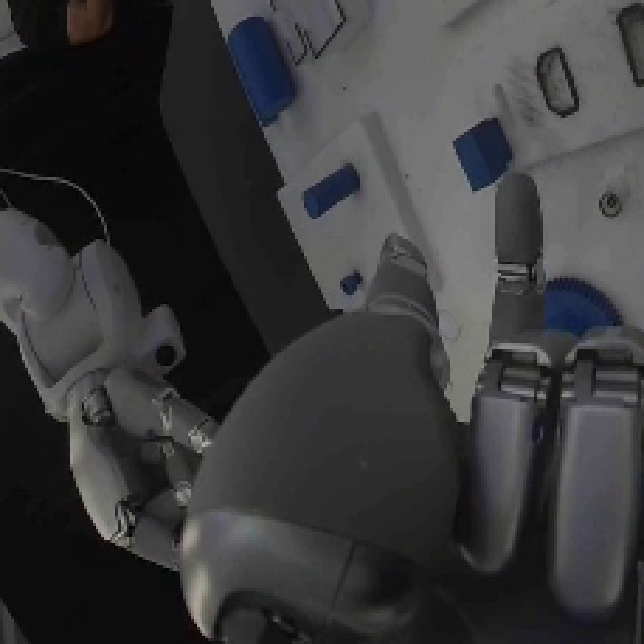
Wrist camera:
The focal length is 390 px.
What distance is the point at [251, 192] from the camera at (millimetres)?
445 millimetres

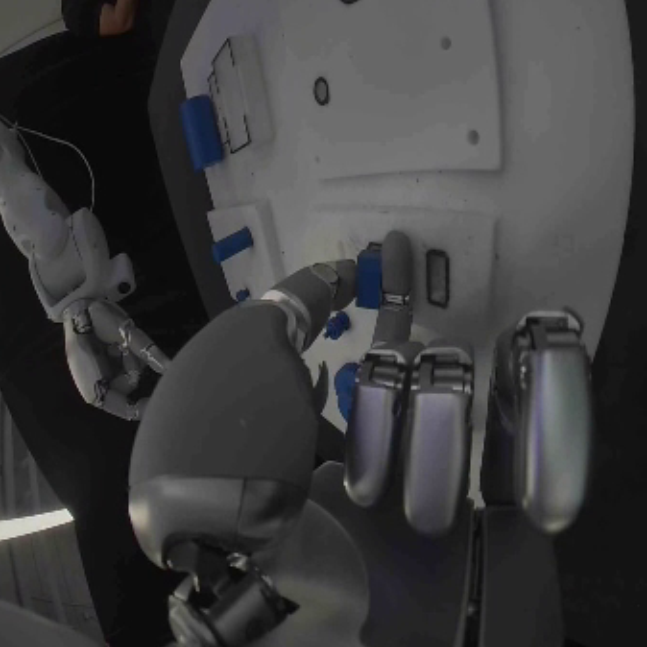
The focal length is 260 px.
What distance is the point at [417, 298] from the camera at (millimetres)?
131 millimetres

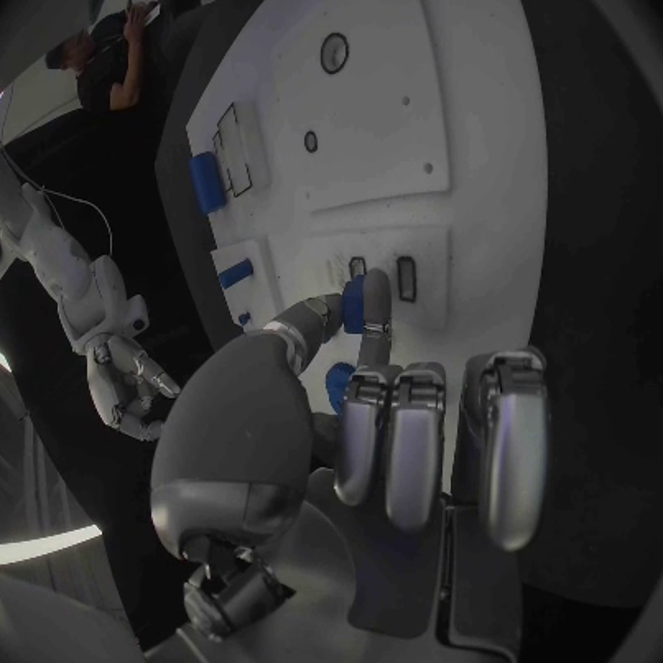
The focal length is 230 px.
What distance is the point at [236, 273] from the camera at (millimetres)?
231 millimetres

